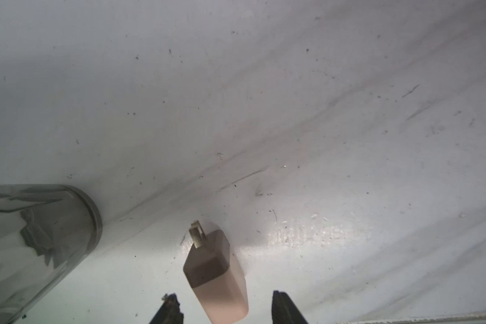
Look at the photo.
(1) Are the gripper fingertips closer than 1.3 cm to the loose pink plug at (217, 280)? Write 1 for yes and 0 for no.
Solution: 0
